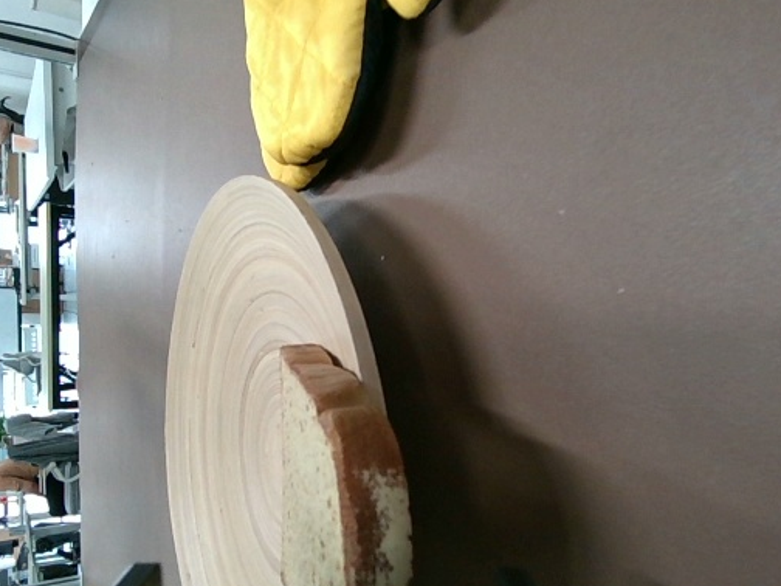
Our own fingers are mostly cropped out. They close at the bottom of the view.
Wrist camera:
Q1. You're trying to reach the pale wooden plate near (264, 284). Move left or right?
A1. left

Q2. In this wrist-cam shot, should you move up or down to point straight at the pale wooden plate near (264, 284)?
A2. up

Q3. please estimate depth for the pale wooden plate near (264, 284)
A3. 302mm

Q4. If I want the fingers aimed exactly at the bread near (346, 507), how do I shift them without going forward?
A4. 4mm right, then 23mm up

